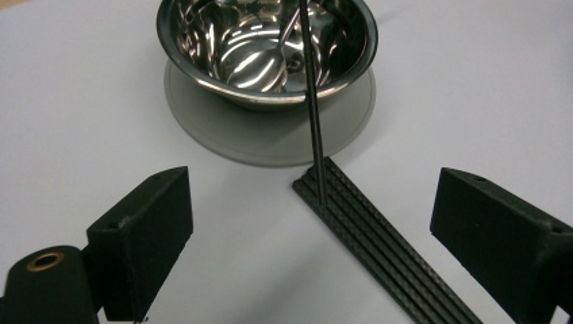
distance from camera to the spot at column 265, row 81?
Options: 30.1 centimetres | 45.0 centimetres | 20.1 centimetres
20.1 centimetres
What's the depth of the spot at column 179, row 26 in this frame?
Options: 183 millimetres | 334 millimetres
183 millimetres
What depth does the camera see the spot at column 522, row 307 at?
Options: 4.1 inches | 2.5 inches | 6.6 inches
2.5 inches
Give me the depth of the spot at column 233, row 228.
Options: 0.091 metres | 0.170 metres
0.170 metres
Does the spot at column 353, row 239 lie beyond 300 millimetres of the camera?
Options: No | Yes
No
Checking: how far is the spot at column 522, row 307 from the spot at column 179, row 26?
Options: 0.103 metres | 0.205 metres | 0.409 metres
0.205 metres
